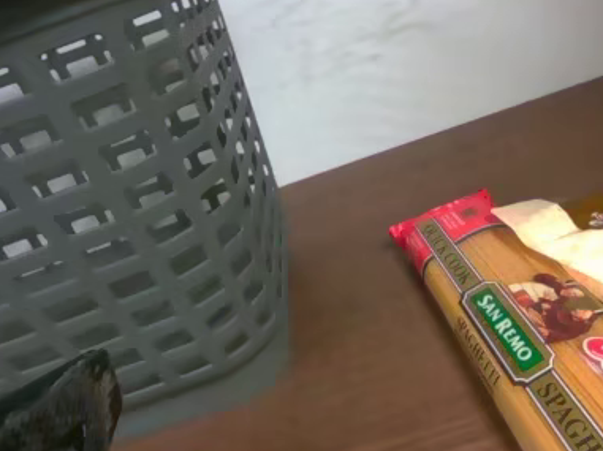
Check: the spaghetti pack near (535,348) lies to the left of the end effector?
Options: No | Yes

No

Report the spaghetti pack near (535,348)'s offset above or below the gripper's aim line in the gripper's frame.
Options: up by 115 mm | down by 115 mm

down by 115 mm

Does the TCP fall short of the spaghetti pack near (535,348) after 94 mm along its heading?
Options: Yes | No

Yes

